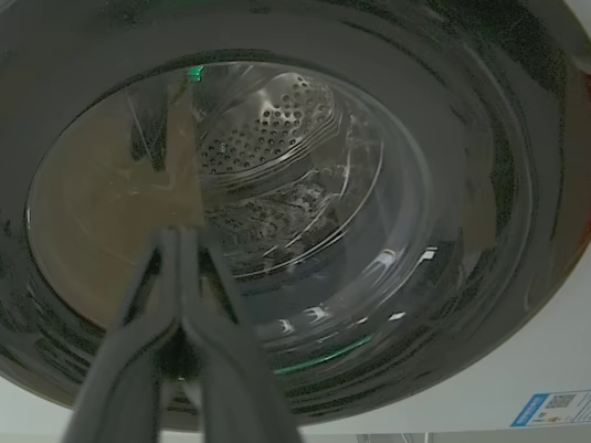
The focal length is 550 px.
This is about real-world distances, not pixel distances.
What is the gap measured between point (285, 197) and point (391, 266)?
0.335 ft

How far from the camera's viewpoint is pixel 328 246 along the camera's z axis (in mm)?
478

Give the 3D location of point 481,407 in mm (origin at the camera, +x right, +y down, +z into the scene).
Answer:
(191, 196, 634)

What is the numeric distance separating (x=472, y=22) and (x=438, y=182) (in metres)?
0.123

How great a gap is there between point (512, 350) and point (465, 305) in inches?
5.47

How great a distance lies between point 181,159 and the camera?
0.405 meters

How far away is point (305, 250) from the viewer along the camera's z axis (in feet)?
1.582

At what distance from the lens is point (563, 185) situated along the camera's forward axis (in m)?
0.394

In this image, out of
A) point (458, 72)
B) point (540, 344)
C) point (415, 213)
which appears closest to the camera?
point (458, 72)

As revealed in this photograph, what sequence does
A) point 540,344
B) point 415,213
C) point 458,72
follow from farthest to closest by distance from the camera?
point 540,344
point 415,213
point 458,72

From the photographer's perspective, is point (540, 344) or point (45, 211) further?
point (540, 344)

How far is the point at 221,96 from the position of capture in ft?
1.222

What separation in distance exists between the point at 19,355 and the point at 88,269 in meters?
0.096

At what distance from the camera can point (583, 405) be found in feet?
2.199

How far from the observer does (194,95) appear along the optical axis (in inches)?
14.39

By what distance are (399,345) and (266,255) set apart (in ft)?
0.446

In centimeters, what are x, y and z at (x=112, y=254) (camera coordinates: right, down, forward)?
(-15.2, 2.7, 43.6)

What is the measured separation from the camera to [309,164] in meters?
0.425

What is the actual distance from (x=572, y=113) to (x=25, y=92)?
31.7cm

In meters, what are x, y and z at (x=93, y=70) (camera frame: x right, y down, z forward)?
(-0.110, -0.084, 0.284)

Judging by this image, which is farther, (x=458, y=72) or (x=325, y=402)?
(x=325, y=402)

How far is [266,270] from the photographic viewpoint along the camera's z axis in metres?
0.493

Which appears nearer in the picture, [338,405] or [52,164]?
[52,164]
